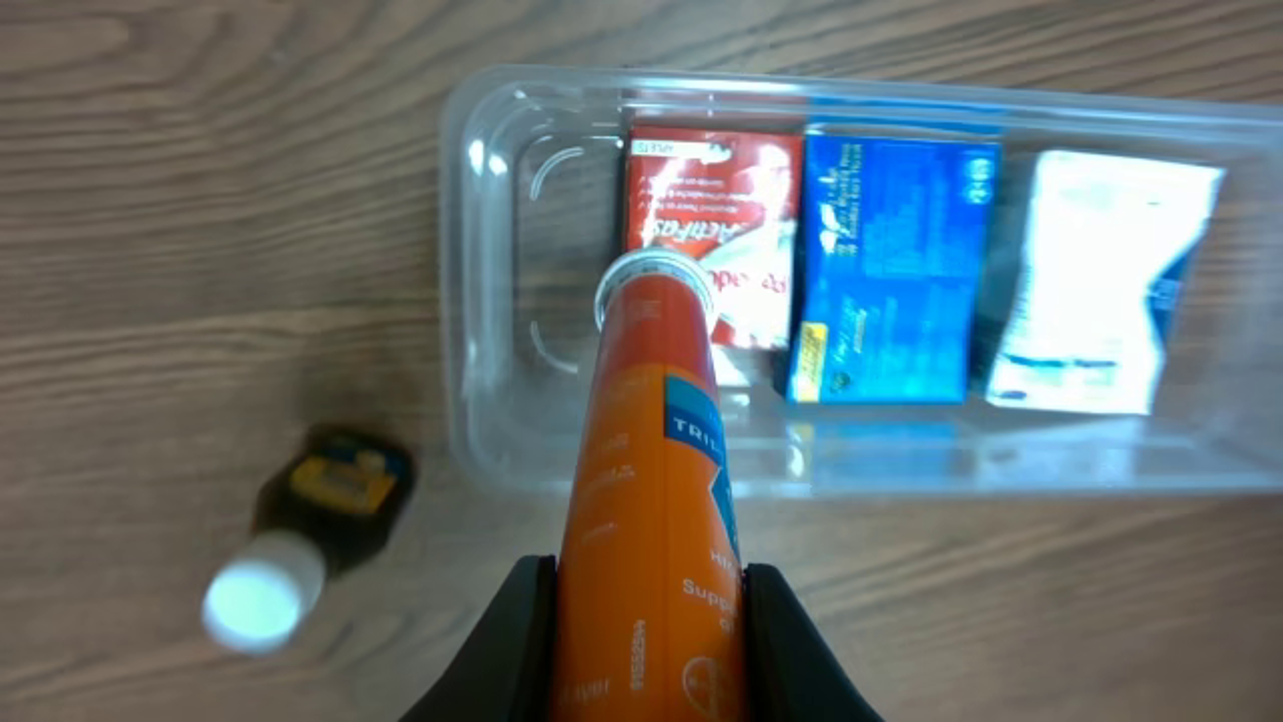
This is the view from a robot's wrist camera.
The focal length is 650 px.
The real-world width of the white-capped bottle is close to 4.2 cm.
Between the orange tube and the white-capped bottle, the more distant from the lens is the white-capped bottle.
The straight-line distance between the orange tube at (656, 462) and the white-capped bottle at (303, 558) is 17.4 cm.
